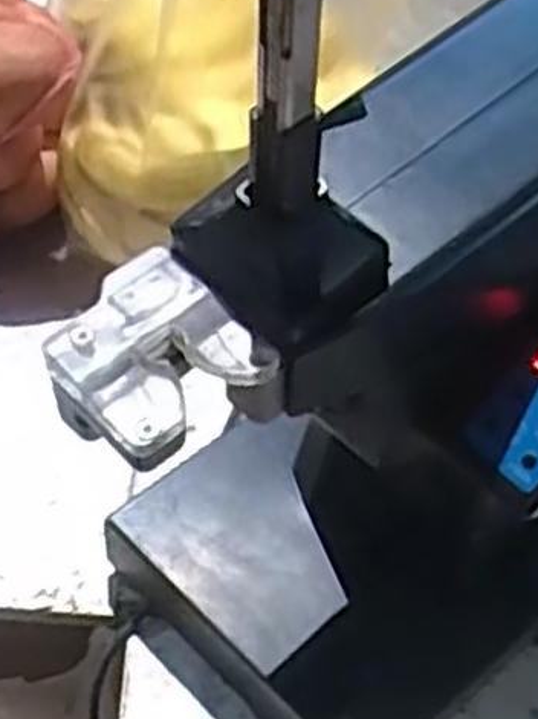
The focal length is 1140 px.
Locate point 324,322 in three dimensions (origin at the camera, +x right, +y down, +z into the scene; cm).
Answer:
(1.7, -1.1, 36.6)

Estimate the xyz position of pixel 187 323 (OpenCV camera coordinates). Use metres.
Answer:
(-0.027, -0.011, 0.372)

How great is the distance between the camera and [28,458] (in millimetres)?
737

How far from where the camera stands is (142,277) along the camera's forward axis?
0.378 m

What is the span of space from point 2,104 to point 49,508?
0.246 meters

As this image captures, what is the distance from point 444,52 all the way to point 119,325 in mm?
160

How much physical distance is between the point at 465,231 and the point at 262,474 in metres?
0.300

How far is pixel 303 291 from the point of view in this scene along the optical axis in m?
0.361

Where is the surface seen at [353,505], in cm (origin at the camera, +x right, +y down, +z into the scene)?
(4.6, 8.0, 62.3)

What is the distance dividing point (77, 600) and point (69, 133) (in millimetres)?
308

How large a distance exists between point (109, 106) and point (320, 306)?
0.454 metres

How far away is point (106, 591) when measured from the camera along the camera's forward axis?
2.228ft

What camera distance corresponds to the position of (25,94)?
27.61 inches

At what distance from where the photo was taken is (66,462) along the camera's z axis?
733 millimetres

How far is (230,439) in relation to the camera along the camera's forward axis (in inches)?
26.78

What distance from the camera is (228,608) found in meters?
0.617

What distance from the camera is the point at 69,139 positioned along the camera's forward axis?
0.772m

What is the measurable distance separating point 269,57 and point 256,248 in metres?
0.063
